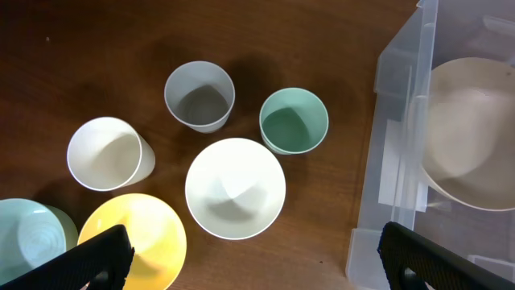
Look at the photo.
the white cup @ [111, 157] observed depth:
341 mm
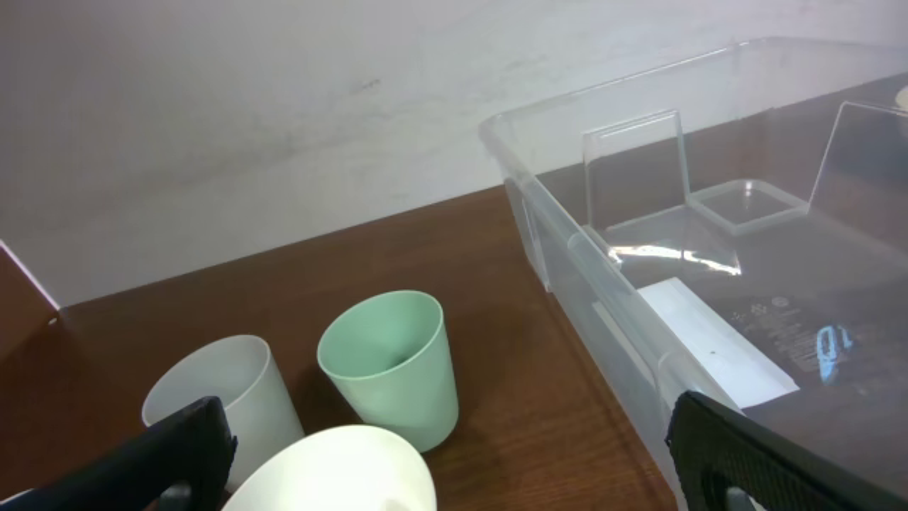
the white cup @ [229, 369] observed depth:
315 mm
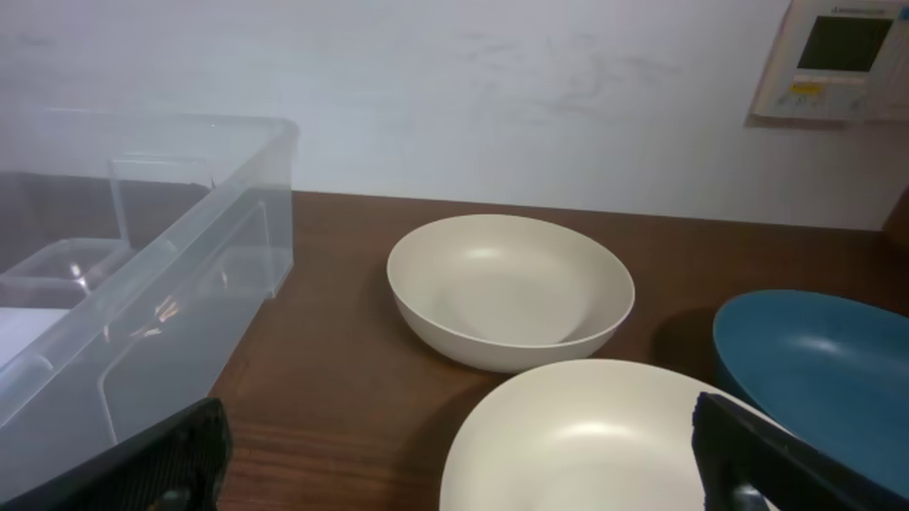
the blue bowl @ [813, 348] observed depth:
376 mm
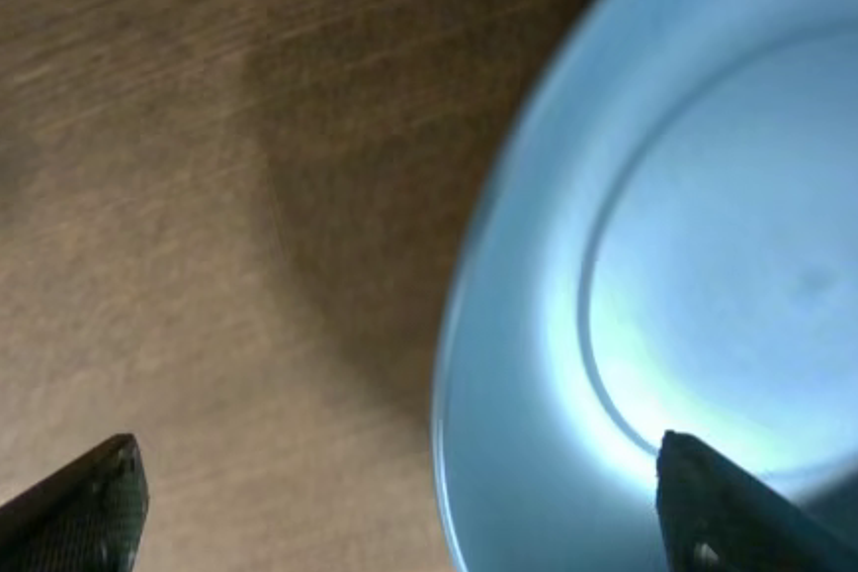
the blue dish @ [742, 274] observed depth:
149 mm
